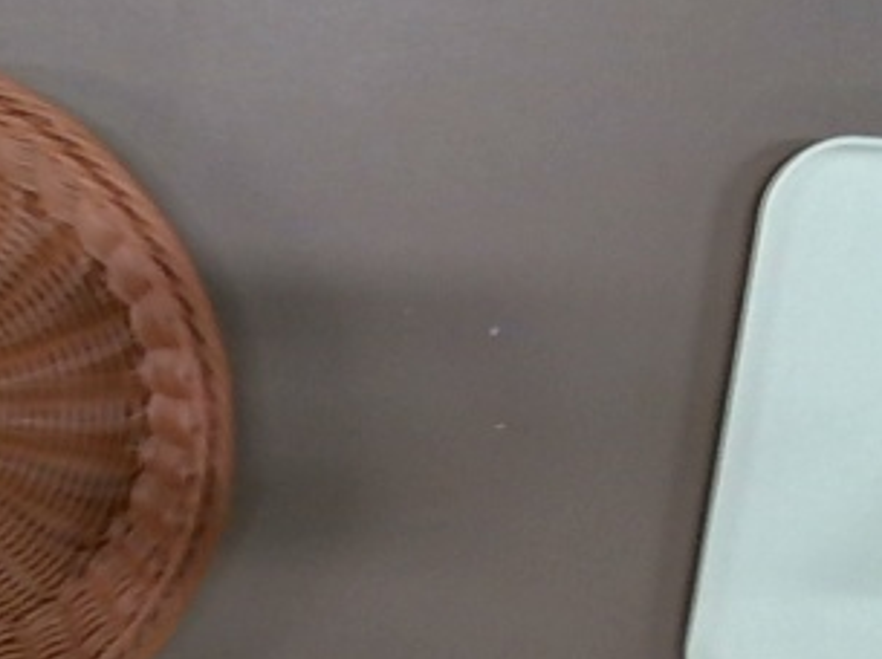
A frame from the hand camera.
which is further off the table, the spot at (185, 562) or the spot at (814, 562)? The spot at (185, 562)
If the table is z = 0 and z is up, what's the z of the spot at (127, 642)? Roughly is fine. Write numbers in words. Fifty-six millimetres
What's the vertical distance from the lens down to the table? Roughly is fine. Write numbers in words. Four hundred seventy-one millimetres
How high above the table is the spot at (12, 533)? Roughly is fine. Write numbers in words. Fifteen millimetres
